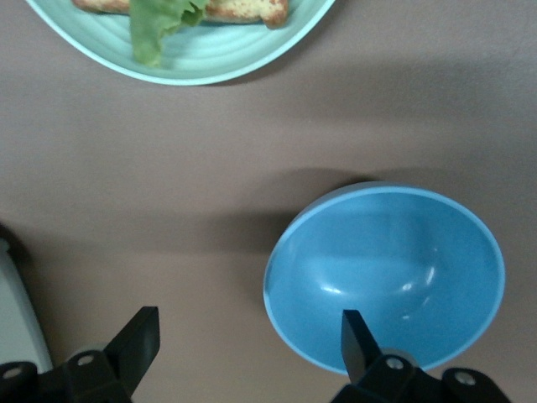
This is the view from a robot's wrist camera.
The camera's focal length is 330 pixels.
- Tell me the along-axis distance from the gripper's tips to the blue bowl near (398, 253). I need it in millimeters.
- In the pointing direction, the distance still to close between the jaws and the blue bowl near (398, 253) is 74 mm.
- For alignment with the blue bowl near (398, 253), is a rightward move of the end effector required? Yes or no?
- Yes.
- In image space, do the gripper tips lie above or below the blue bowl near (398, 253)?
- The gripper tips appear below the blue bowl near (398, 253) in the photo.
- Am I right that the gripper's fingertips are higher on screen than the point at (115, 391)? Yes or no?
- Yes.
